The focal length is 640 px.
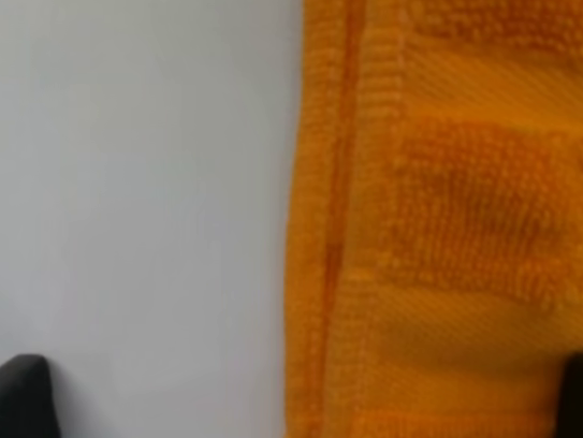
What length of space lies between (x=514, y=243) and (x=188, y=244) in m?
0.054

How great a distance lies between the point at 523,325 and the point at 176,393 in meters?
0.064

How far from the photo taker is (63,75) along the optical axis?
101 mm

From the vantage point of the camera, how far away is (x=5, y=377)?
10.5cm

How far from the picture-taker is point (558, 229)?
10.2 cm

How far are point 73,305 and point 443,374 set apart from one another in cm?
6.6

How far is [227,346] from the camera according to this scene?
0.121 metres

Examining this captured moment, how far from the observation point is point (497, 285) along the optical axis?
0.104 meters

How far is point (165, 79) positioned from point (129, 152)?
14mm

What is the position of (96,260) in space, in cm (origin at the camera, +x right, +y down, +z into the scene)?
(-3.4, 0.7, 11.3)

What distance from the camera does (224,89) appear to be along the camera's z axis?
0.102 metres

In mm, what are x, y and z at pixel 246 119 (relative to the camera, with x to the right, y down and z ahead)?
(-7, -16, 104)

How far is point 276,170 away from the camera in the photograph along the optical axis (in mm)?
108

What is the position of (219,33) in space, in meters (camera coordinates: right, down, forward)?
(-0.011, -0.028, 0.099)

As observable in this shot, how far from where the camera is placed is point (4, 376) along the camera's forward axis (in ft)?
0.345

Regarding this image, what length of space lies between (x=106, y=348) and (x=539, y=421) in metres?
0.080

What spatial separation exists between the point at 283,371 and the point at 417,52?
0.063 metres

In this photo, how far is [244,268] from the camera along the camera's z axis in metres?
0.114
